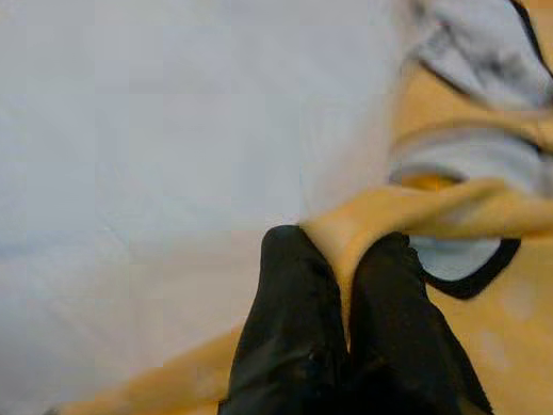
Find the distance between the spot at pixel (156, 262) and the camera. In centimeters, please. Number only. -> 21.2
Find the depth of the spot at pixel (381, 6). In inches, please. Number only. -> 12.9
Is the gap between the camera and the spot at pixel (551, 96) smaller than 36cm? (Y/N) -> Y
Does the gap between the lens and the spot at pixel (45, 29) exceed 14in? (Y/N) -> N
